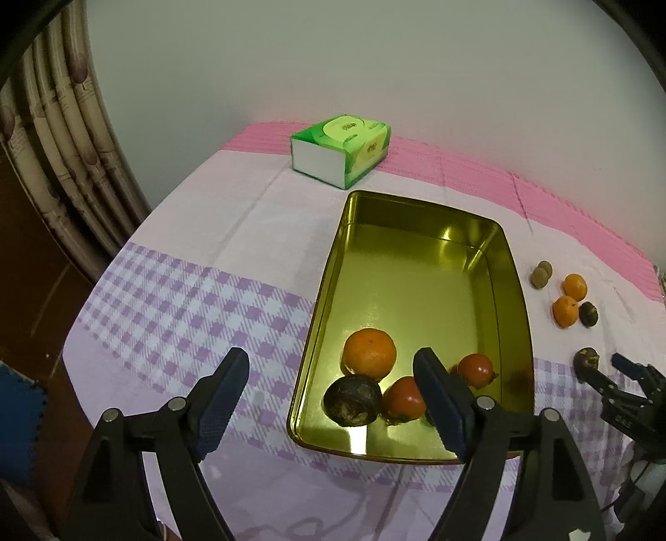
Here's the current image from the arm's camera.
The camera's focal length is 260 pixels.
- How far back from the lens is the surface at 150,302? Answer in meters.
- 0.228 m
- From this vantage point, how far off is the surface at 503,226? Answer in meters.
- 0.300 m
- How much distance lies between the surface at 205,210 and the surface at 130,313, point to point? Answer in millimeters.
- 168 mm
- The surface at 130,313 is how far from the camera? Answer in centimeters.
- 21.9 cm
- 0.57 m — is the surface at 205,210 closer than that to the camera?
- yes
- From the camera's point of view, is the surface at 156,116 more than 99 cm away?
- no
